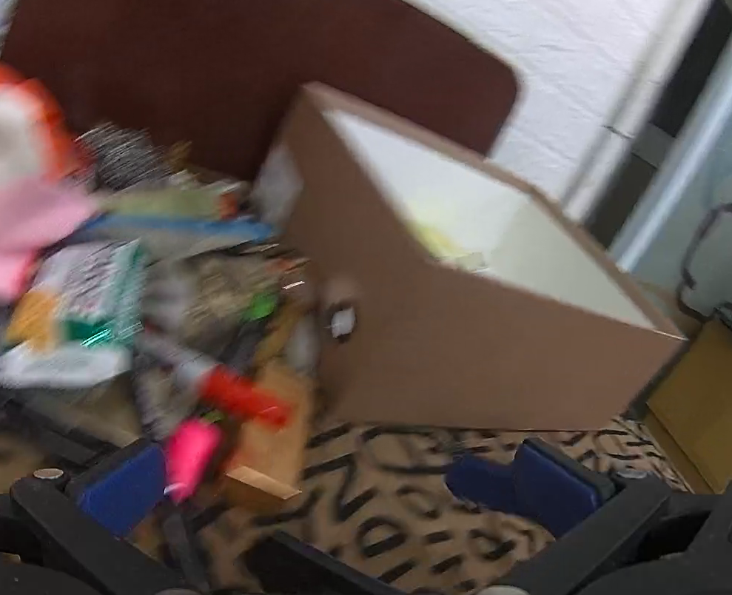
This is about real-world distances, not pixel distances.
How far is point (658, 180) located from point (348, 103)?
0.595m

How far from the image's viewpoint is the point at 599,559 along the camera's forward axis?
6.6cm

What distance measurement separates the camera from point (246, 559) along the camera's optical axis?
0.716 ft

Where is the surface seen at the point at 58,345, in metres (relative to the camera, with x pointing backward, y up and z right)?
(-0.202, -0.020, -0.127)

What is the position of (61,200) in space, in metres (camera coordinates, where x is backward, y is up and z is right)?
(-0.223, 0.045, -0.140)

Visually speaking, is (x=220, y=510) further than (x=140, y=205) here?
No

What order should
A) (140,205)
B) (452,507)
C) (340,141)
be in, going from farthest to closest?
(340,141) > (452,507) > (140,205)

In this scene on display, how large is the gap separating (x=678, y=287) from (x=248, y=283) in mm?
1012

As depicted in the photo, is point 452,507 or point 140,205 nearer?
point 140,205

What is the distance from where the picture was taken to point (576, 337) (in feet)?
1.130

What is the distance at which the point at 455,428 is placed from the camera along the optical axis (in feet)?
1.235

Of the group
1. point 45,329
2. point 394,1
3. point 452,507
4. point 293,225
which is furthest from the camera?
point 394,1

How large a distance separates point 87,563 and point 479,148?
594 millimetres

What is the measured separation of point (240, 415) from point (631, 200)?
2.607 ft

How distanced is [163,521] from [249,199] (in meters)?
0.355

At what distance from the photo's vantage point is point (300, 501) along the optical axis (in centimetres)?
26.1

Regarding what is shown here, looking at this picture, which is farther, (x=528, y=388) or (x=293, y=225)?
(x=293, y=225)

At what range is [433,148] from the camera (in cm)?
53.6

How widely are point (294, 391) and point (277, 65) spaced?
0.313 metres

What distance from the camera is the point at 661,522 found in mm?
79

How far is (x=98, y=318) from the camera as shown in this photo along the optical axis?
20.4 centimetres

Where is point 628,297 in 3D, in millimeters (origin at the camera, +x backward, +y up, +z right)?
(-483, 1, 252)

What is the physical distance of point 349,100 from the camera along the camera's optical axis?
47.3cm
